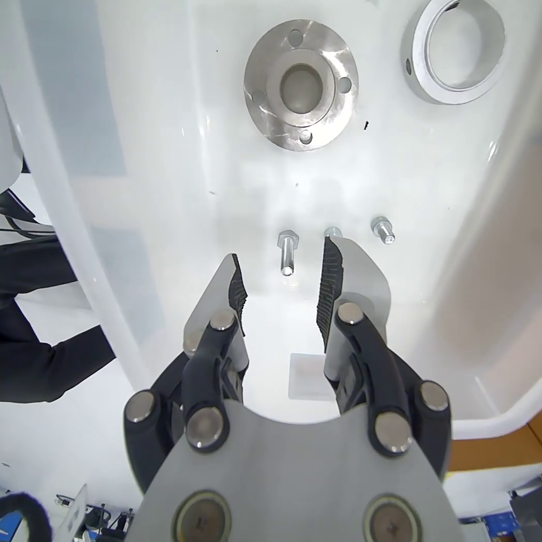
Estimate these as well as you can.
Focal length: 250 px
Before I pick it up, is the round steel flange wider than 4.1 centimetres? Yes
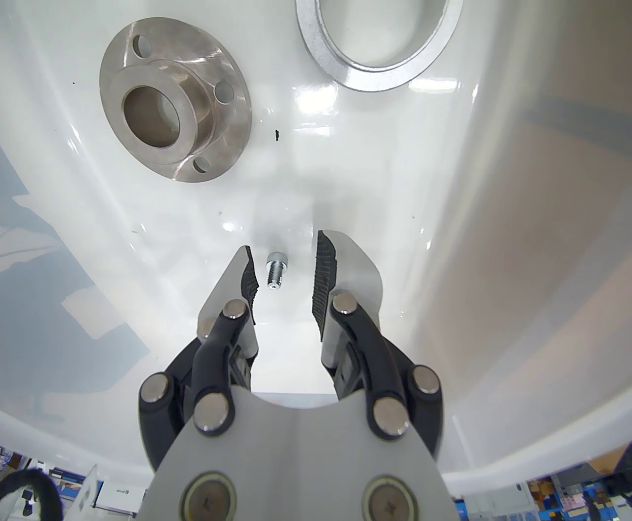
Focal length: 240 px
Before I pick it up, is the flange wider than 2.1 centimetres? Yes
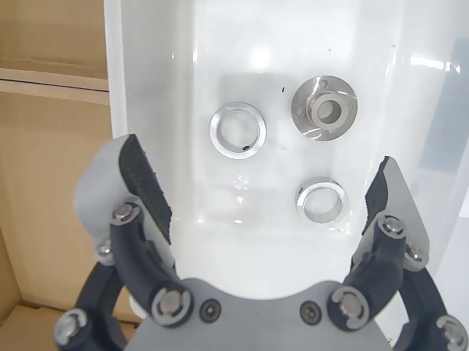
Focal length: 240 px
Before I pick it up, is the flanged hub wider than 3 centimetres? Yes
